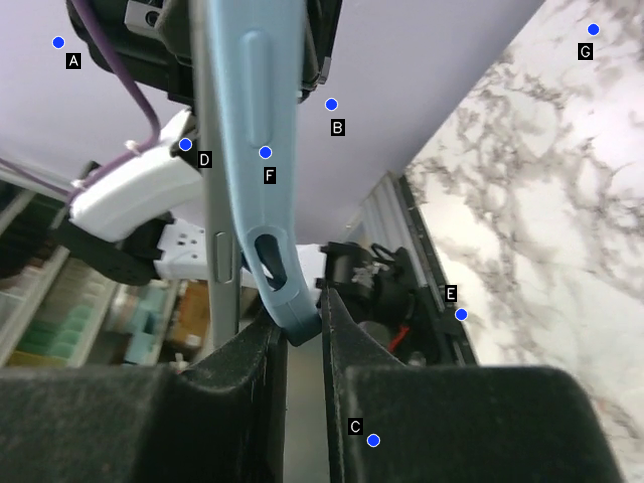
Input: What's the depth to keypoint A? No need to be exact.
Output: 54 cm
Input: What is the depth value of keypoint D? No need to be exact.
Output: 29 cm
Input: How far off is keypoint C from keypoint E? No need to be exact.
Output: 47 cm
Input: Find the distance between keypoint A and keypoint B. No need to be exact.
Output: 40 cm
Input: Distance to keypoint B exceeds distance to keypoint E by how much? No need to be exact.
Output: 18 cm
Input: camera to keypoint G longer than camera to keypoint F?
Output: yep
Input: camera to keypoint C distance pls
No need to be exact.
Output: 3 cm
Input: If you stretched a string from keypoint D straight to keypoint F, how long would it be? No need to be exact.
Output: 24 cm
